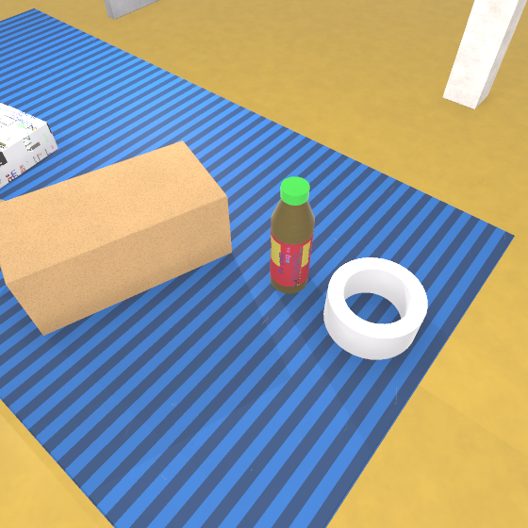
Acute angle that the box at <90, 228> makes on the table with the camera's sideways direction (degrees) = 31
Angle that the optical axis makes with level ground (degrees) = 51
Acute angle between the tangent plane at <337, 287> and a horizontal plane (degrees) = 0
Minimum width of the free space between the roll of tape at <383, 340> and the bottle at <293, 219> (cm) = 3.3
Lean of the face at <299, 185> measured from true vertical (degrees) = 90
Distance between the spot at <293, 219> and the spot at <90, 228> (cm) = 22.5
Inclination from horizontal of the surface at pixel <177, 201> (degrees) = 0
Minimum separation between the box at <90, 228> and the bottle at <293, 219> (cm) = 6.3
